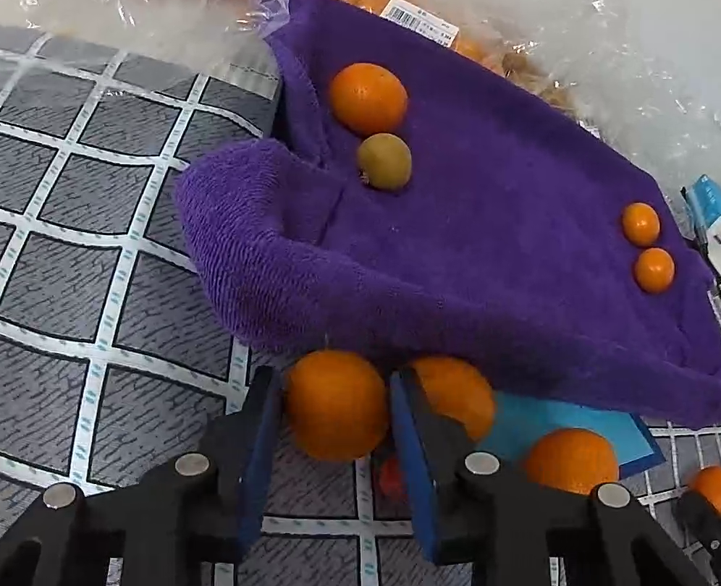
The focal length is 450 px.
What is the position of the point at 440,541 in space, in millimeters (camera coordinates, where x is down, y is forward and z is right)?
(43, 67, 14)

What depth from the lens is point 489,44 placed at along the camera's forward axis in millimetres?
321

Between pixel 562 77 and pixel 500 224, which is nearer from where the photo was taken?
pixel 500 224

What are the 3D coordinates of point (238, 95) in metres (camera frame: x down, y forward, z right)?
(-0.092, 0.188, -0.057)

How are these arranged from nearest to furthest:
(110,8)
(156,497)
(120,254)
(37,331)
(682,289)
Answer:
(156,497)
(37,331)
(120,254)
(110,8)
(682,289)

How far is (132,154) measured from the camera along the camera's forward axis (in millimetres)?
149

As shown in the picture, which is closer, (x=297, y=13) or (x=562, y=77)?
(x=297, y=13)

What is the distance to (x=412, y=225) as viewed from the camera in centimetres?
19.2

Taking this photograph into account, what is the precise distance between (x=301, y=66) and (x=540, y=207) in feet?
0.560

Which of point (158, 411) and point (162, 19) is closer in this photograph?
point (158, 411)

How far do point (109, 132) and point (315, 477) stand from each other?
0.149m

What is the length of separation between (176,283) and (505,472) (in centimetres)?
10.9

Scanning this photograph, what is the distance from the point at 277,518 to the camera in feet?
0.371

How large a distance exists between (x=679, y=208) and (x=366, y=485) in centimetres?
47.8

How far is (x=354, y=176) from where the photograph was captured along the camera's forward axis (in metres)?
0.190

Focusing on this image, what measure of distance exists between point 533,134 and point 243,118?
0.699 ft

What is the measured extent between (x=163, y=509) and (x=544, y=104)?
32.5 centimetres

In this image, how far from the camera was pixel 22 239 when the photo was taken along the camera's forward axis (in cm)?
11.5

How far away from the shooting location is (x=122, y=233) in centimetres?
13.1

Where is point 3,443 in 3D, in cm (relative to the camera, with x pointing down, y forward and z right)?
(4.3, 8.6, -9.4)

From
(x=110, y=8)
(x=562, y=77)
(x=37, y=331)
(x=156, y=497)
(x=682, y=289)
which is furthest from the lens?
(x=562, y=77)

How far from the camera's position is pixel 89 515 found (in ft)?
0.205

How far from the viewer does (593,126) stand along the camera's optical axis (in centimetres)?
32.9
